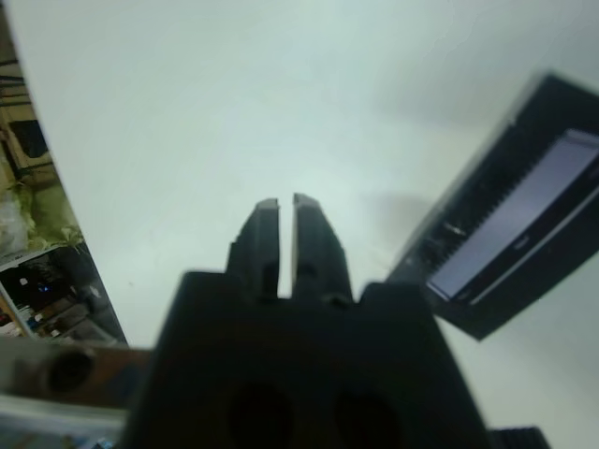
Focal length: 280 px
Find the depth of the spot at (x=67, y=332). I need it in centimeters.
The spot at (x=67, y=332) sits about 341.7cm away.
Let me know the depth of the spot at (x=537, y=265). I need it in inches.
About 5.4in.
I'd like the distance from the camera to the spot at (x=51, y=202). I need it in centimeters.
It's about 203.2cm away.
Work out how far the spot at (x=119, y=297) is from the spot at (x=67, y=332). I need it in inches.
Roughly 157.0in in a straight line.
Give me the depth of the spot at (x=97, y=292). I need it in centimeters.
Roughly 300.2cm.
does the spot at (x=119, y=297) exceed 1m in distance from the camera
No.
